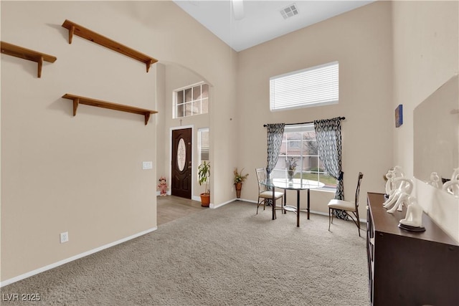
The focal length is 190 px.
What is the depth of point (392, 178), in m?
2.22
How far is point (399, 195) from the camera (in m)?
1.76
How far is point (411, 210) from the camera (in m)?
1.35
